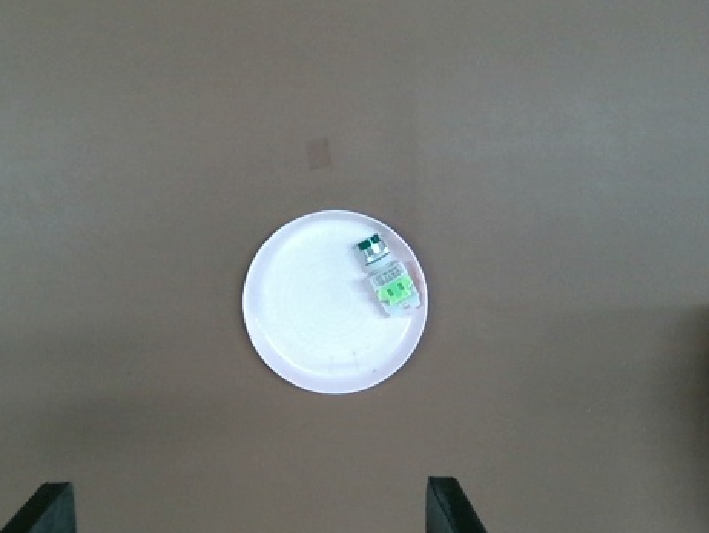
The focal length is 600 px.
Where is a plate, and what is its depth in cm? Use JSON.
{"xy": [319, 326], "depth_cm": 60.5}
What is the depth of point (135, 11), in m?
0.59
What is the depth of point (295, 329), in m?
0.60
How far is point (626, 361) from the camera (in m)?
0.60
